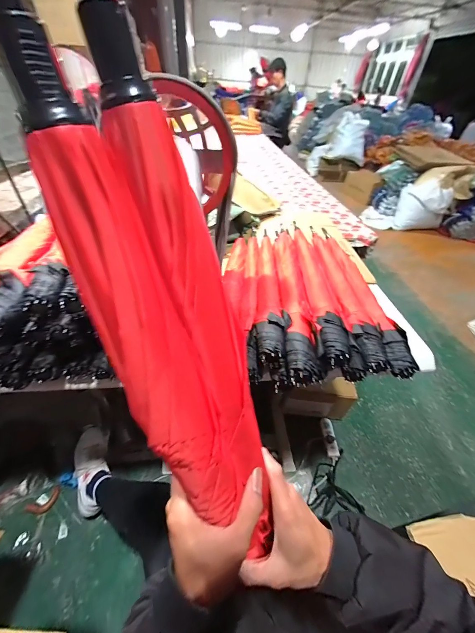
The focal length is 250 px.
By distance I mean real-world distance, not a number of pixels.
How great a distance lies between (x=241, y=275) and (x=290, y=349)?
1.016ft

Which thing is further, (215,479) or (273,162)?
(273,162)

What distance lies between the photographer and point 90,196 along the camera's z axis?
0.12 metres

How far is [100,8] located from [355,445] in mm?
1379

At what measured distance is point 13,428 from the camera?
0.95 meters

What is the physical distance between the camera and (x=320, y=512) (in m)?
0.96

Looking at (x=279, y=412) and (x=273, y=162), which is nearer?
(x=279, y=412)

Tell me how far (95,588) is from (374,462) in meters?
1.08

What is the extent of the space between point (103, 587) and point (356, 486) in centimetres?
93.5

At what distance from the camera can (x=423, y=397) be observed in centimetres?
131.5

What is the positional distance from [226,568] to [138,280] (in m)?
0.27

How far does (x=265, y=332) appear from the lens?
518 mm

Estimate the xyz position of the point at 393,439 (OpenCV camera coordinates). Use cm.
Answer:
(71.5, 56.0, 116.9)

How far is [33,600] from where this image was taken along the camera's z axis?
0.78 meters

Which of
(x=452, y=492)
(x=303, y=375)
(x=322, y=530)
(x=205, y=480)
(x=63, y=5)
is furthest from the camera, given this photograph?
(x=63, y=5)

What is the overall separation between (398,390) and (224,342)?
147.5 cm

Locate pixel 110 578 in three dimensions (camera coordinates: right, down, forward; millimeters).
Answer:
(-403, 831, 813)

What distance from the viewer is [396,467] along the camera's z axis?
3.539 ft

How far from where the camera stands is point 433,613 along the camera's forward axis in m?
0.27

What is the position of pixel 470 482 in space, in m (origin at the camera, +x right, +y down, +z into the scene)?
(0.960, 0.679, 1.049)

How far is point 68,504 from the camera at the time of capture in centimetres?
91.4

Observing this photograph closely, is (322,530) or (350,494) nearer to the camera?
(322,530)

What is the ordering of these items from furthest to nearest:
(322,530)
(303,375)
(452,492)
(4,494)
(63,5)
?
(63,5)
(452,492)
(4,494)
(303,375)
(322,530)
